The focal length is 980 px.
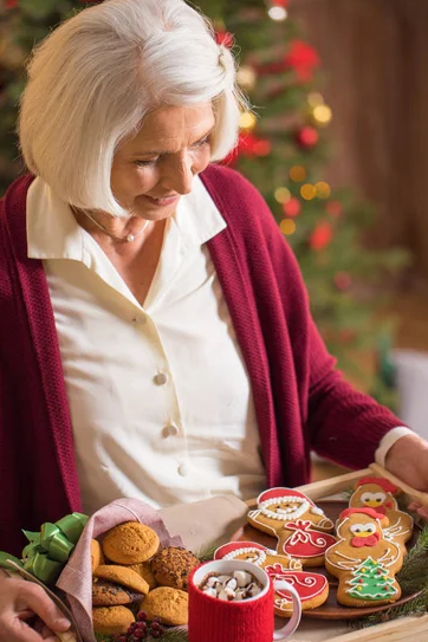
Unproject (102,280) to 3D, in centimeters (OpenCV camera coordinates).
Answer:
(-16, -6, 143)

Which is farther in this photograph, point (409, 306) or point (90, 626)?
point (409, 306)

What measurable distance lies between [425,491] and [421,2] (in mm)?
3383

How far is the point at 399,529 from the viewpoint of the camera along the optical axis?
128cm

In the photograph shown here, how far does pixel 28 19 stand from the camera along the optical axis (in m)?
2.56

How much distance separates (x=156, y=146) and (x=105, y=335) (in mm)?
302

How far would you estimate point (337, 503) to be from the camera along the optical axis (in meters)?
1.39

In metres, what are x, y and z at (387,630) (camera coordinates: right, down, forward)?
(0.19, 0.35, 1.10)

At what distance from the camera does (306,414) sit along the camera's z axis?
1631mm

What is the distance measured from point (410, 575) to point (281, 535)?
17 cm

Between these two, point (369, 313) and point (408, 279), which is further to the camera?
point (408, 279)

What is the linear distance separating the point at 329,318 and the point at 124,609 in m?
2.08

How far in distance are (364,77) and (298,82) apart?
5.44ft

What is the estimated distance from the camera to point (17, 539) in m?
1.48

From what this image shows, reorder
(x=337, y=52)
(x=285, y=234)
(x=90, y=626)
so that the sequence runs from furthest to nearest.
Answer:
(x=337, y=52)
(x=285, y=234)
(x=90, y=626)

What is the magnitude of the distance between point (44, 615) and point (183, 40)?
74cm

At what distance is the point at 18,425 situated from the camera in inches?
56.8

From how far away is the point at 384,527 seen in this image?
1.28m

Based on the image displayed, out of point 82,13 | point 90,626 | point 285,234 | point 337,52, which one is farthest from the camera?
point 337,52

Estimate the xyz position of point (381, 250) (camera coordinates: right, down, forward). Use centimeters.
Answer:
(80, -34, 470)

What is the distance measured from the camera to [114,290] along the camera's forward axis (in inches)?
56.2

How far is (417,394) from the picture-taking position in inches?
124

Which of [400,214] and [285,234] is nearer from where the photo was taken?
[285,234]
